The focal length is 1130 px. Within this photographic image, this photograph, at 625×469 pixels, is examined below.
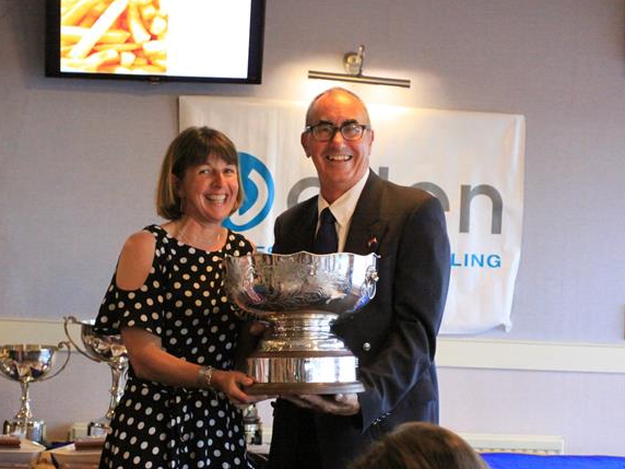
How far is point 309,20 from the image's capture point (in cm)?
487

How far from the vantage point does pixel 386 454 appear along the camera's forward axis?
127 cm

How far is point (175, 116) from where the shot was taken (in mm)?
4809

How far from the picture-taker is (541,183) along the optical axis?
16.4 feet

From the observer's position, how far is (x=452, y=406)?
4.95 m

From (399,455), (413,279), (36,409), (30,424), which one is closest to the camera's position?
(399,455)

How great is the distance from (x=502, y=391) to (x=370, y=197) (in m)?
2.78

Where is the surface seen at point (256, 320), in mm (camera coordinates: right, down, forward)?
(-119, 183, 2401)

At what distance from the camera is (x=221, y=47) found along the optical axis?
461 cm

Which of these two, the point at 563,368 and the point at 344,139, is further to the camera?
the point at 563,368

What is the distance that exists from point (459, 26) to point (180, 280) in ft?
9.60

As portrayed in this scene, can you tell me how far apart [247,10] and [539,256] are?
167cm

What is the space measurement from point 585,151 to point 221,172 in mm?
2941

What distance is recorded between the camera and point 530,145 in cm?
500

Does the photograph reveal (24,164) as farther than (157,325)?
Yes

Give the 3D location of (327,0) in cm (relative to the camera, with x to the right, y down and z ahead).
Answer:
(6, -101, 488)

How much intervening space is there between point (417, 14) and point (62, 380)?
2180 mm

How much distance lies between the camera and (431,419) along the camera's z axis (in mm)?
2381

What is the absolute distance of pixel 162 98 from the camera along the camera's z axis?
15.7ft

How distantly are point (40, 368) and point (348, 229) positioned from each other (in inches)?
56.7

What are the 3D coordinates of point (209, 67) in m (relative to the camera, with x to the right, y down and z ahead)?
(-0.42, -0.68, 4.63)

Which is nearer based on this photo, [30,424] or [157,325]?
[157,325]

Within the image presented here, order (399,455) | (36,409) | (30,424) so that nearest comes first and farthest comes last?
(399,455) < (30,424) < (36,409)
